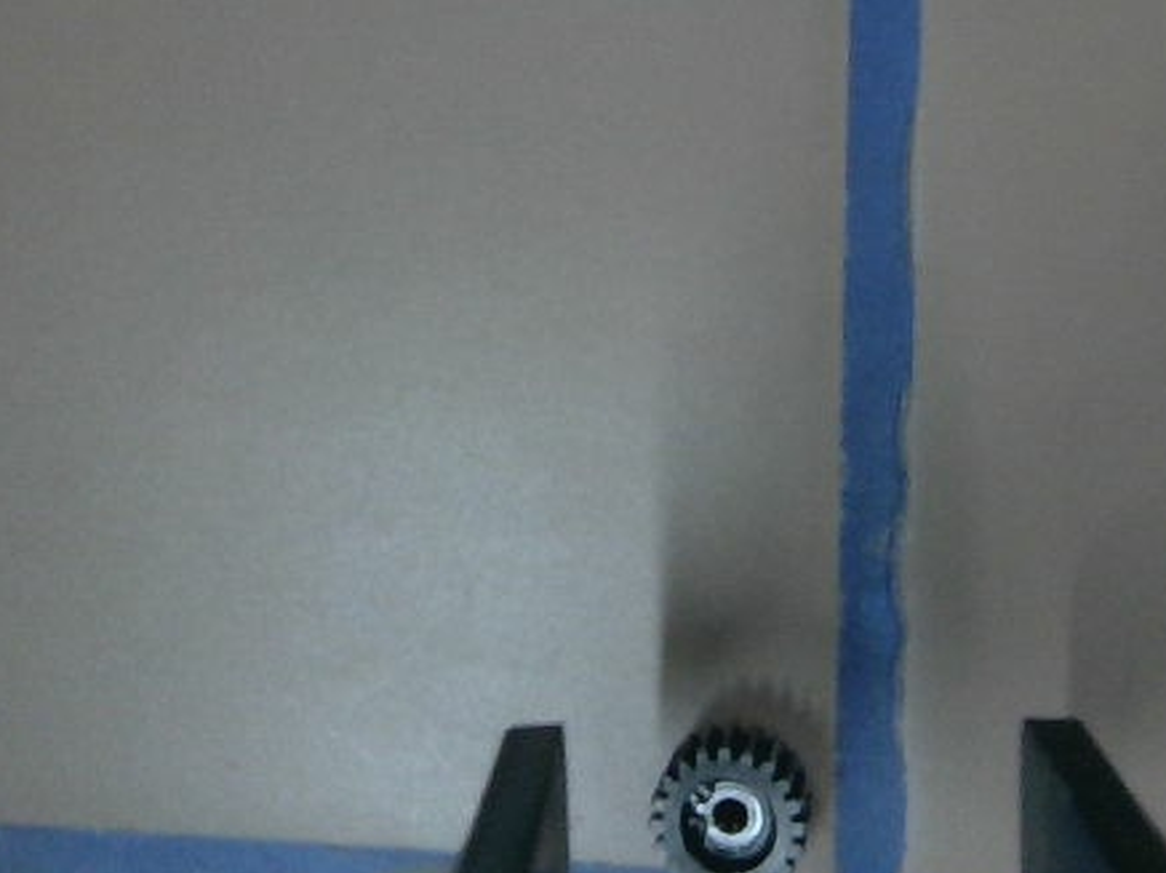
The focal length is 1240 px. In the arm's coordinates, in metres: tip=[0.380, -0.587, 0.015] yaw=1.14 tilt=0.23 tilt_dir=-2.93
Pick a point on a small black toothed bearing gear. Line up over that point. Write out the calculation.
Small black toothed bearing gear: at (732, 807)
Spot straight below the gripper: (797, 758)
Gap right in the picture: about -0.010 m
Gap up in the picture: about -0.007 m
Picture right, in the arm's axes = (cos(yaw), sin(yaw)) = (cos(1.14), sin(1.14)) = (0.418, 0.909)
Picture up, in the arm's axes = (-sin(yaw), cos(yaw)) = (-0.909, 0.418)
Move = gap right * picture right + gap up * picture up = -0.010 * (0.418, 0.909) + (-0.007) * (-0.909, 0.418) = (0.002, -0.012) m
New position = tip + move = (0.380, -0.587) + (0.002, -0.012) = (0.382, -0.599) m
Length of the move = sqrt(0.002^2 + (-0.012)^2) = 0.012 m
Lined up before moving (within 0.02 m)? 0.012 < 0.02, so yes
